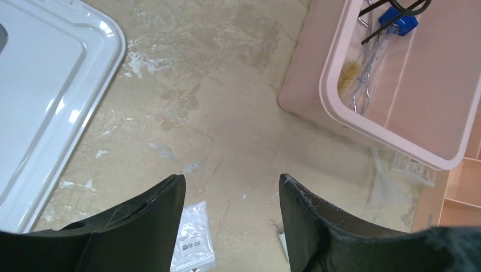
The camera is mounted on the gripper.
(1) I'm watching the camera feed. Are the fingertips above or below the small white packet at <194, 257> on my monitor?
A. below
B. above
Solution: B
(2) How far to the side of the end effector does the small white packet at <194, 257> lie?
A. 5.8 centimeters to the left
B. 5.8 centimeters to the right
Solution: A
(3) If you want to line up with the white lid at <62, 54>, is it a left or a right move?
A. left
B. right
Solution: A
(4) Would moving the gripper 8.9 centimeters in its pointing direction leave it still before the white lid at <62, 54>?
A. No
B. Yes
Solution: B
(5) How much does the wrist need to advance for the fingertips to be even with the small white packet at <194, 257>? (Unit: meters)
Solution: 0.019 meters
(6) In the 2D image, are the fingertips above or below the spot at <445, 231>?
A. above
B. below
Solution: A
